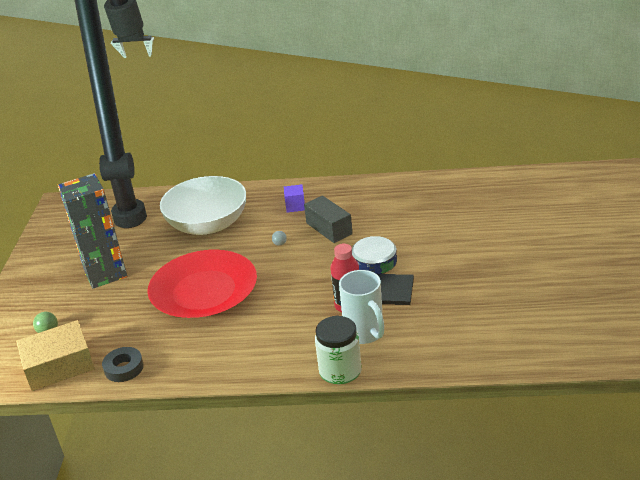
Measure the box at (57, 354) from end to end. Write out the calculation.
Actual size ≈ 10.7 cm
Edge pixels: (23, 366), (86, 344)
Size in pixels = √((86 - 23)² + (366 - 344)²) = 67 px
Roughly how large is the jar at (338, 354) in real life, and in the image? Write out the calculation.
Actual size ≈ 10.9 cm
Edge pixels: (334, 316), (341, 383)
Size in pixels = √((341 - 334)² + (383 - 316)²) = 67 px
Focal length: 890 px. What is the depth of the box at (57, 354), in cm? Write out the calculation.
Depth = focal length × actual size / size in pixels = 890 × 10.7 / 67 = 142.1 cm
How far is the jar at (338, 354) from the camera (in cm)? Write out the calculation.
Depth = focal length × actual size / size in pixels = 890 × 10.9 / 67 = 144.8 cm
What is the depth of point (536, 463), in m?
2.394
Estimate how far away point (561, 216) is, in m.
1.769
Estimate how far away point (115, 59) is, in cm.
492.5
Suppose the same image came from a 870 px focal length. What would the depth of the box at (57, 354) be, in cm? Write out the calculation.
Depth = focal length × actual size / size in pixels = 870 × 10.7 / 67 = 138.9 cm
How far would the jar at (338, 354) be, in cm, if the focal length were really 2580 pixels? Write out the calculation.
Depth = focal length × actual size / size in pixels = 2580 × 10.9 / 67 = 419.7 cm
